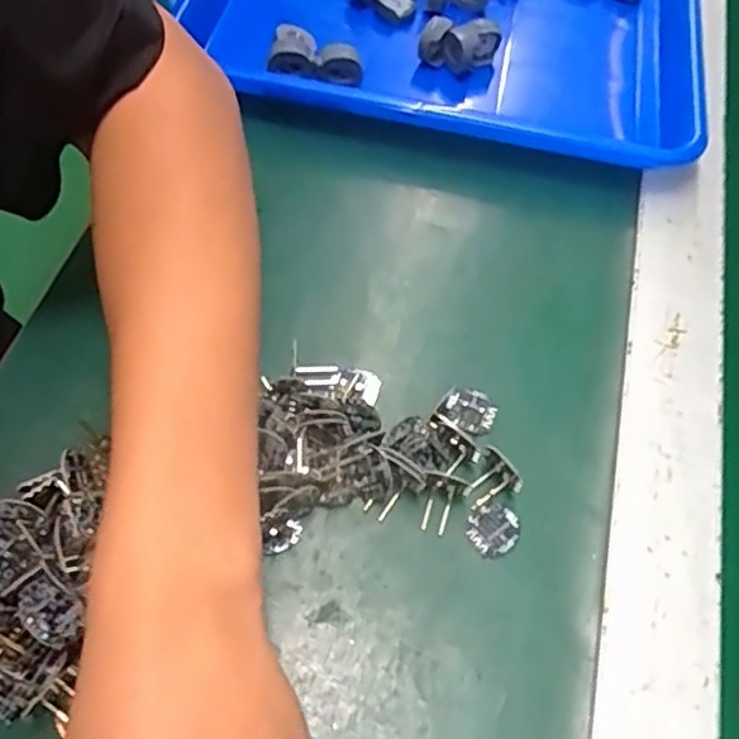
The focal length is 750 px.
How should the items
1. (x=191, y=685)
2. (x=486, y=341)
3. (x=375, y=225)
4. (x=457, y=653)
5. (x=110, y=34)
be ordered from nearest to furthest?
1. (x=191, y=685)
2. (x=110, y=34)
3. (x=457, y=653)
4. (x=486, y=341)
5. (x=375, y=225)

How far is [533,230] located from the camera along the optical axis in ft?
1.402

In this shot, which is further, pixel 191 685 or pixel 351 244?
pixel 351 244

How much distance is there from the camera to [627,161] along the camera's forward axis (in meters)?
0.444

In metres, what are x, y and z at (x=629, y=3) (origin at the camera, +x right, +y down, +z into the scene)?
(0.189, -0.267, 0.543)

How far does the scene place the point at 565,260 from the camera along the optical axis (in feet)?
1.358

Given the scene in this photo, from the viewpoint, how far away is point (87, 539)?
0.298 meters

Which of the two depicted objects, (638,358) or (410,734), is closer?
(410,734)

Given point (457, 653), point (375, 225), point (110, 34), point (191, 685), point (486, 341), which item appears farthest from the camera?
point (375, 225)

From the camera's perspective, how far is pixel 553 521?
33.4 cm

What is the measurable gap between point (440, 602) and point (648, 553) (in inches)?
3.77

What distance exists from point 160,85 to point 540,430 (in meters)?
0.227

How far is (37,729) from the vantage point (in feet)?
0.920

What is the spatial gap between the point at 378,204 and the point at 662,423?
195 mm

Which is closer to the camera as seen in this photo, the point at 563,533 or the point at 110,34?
the point at 110,34

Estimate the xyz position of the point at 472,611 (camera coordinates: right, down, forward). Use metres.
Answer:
(0.044, 0.102, 0.315)

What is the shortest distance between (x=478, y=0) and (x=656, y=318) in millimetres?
270

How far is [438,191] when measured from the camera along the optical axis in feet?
1.457

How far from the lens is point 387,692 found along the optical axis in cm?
29.6

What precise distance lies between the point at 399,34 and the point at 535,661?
412 mm

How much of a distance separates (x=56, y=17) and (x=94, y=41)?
0.58 inches

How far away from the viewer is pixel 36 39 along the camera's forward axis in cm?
25.8

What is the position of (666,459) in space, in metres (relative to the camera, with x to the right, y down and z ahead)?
(0.142, 0.043, 0.356)
